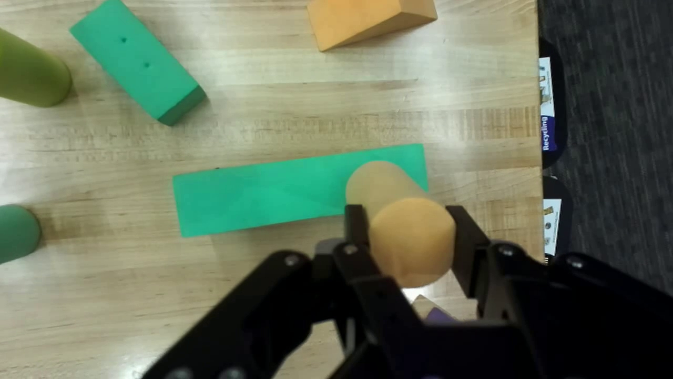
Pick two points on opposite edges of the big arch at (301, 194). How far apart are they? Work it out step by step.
True size ≈ 3.6 cm
Edges: (297, 159), (305, 219)
Apparent size = √((305 - 297)² + (219 - 159)²) = 61 px
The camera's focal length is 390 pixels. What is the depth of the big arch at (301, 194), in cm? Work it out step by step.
Depth = focal length · true size / apparent size = 390 · 3.6 / 61 = 23.0 cm
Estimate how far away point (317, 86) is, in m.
0.304
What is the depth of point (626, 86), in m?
1.499
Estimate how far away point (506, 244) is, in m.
0.130
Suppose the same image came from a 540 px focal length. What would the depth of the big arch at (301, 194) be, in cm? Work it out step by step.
Depth = focal length · true size / apparent size = 540 · 3.6 / 61 = 31.9 cm
